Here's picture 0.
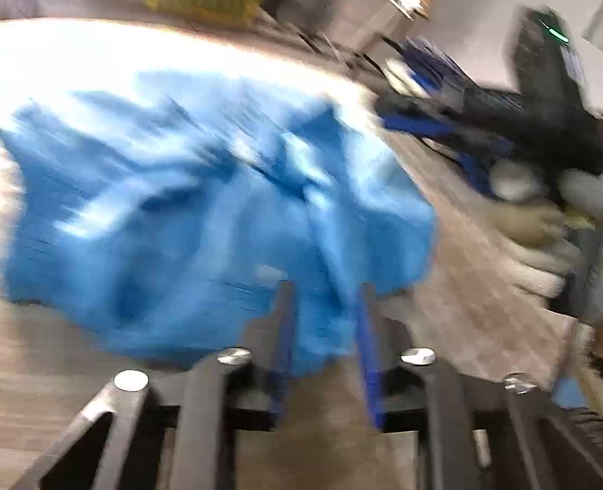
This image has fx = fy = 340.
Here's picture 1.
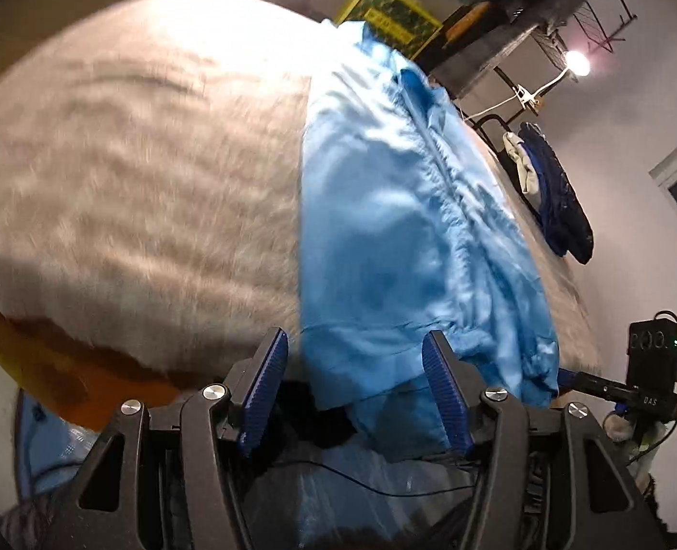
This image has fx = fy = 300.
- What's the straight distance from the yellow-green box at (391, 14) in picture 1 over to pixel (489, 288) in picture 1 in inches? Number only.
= 42.0
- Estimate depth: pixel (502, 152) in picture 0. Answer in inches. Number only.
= 5.6
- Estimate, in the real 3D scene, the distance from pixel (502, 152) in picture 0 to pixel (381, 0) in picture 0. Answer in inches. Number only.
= 53.0
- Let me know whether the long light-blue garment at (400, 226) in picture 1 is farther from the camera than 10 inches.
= No.
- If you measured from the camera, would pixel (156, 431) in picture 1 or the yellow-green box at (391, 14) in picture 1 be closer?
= pixel (156, 431) in picture 1
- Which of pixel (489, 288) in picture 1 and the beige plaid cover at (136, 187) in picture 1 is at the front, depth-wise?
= beige plaid cover at (136, 187) in picture 1
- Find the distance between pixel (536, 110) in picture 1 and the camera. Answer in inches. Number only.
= 39.2
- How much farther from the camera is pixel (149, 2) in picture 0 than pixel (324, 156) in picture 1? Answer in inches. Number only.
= 20.2
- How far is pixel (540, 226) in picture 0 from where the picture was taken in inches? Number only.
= 5.2
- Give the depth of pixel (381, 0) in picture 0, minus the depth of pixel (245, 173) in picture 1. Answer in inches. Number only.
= 36.1
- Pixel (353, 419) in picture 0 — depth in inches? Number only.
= 7.3
